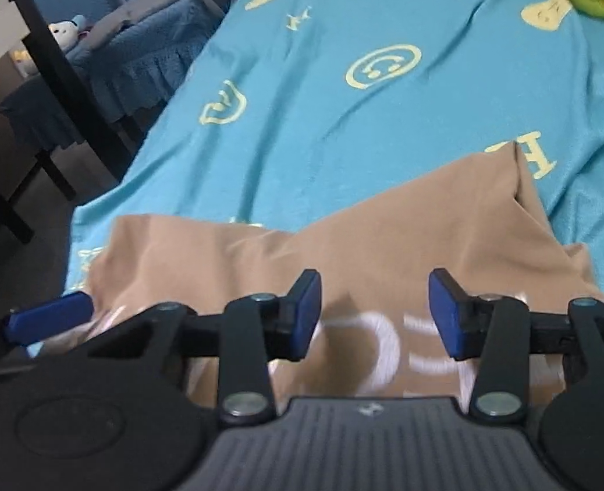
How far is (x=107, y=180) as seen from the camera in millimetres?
1331

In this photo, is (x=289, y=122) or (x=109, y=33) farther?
(x=109, y=33)

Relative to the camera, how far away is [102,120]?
809 millimetres

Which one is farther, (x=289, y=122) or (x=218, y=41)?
(x=218, y=41)

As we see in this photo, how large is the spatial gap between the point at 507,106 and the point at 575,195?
4.10 inches

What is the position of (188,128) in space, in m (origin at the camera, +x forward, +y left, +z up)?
(0.427, 0.121, 0.117)

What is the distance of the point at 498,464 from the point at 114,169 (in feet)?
3.16

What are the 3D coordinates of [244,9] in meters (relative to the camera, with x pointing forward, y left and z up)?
(0.676, 0.114, 0.407)

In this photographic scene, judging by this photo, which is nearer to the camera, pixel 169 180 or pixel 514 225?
pixel 514 225

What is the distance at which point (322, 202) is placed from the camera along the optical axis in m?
0.29

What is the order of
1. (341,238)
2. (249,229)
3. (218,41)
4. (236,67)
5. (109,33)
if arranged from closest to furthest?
1. (341,238)
2. (249,229)
3. (236,67)
4. (218,41)
5. (109,33)

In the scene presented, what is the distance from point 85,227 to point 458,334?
391 mm

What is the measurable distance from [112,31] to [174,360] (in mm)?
1043

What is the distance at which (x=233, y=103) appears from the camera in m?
0.42

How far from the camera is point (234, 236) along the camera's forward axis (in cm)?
26.6

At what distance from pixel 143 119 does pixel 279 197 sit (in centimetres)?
100.7

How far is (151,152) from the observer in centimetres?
44.3

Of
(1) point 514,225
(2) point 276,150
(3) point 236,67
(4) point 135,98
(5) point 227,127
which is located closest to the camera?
(1) point 514,225

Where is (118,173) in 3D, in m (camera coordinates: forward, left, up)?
(0.891, 0.412, 0.144)

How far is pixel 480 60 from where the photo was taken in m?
0.33

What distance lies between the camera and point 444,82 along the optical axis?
0.32 m

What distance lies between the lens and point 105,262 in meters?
0.26

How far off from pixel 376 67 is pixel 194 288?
0.860 ft
